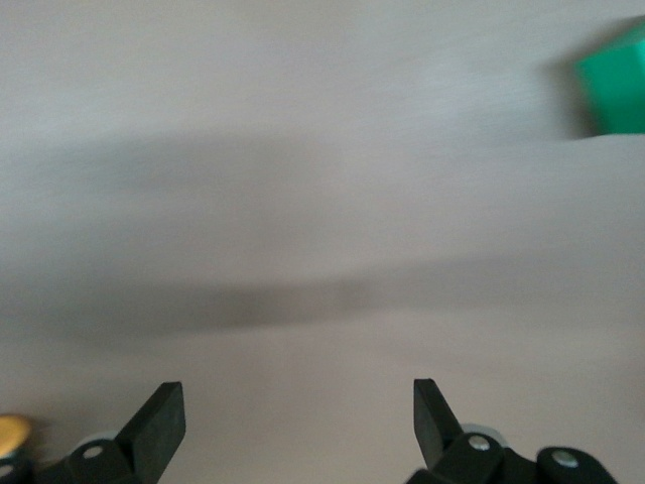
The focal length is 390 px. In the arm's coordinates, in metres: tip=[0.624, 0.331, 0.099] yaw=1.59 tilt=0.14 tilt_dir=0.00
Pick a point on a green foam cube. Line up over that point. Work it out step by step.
Green foam cube: at (612, 73)
Going straight down, the gripper lands at: (307, 293)
Offset right in the picture ≈ 0.161 m
Offset up in the picture ≈ 0.132 m
Picture right, in the arm's axes = (cos(yaw), sin(yaw)) = (cos(1.59), sin(1.59)) = (-0.019, 1.000)
Picture up, in the arm's axes = (-sin(yaw), cos(yaw)) = (-1.000, -0.019)
Move = offset right · picture right + offset up · picture up = 0.161 · (-0.019, 1.000) + 0.132 · (-1.000, -0.019) = (-0.135, 0.158) m
New position = tip + move = (0.624, 0.331) + (-0.135, 0.158) = (0.489, 0.489) m
Distance to move = √((-0.135)² + 0.158²) = 0.208 m
Already lined up (within 0.02 m)? 0.208 ≥ 0.02, so no
